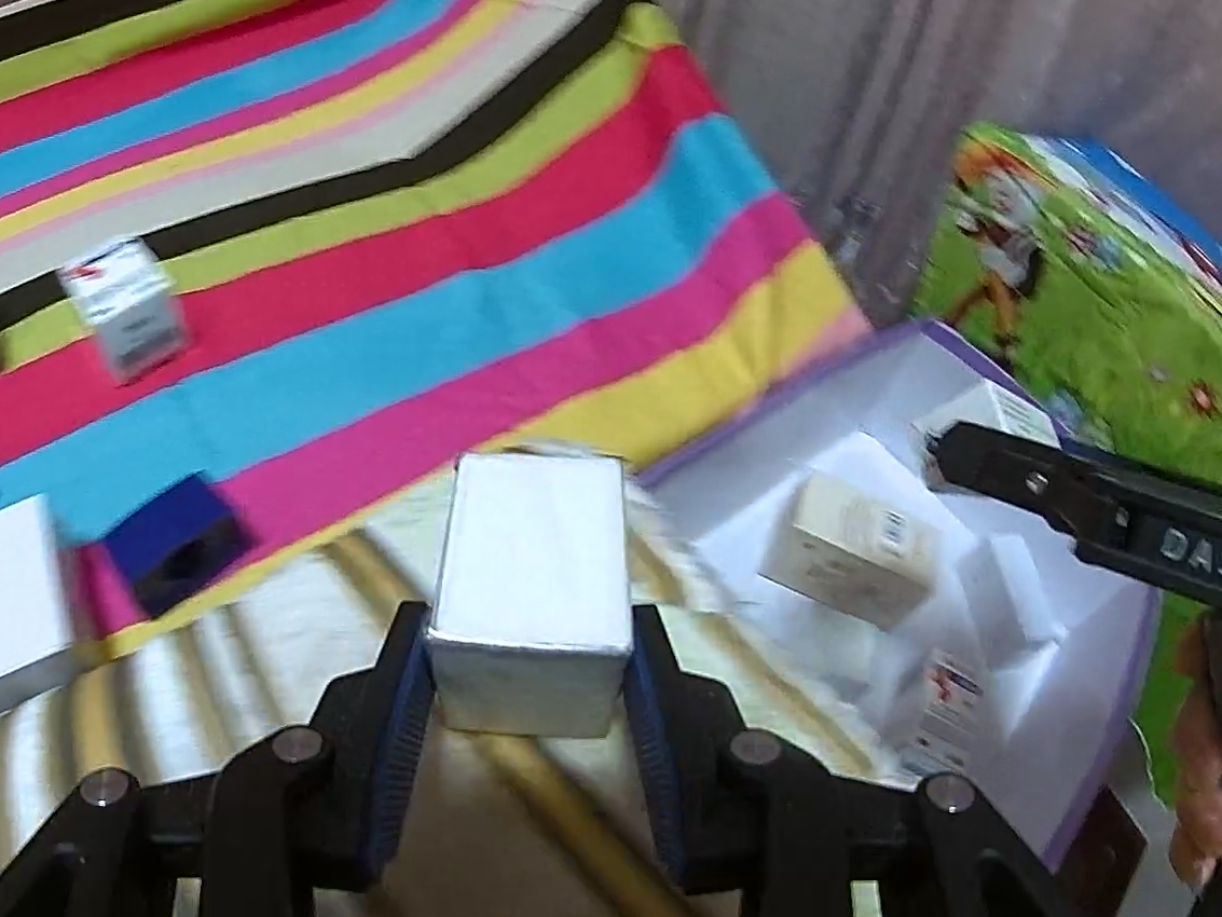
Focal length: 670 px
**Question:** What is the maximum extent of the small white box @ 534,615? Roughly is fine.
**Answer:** Roughly 5 cm

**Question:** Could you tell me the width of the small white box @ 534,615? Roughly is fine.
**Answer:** Roughly 3 cm

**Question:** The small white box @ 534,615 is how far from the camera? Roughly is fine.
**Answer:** Roughly 11 cm

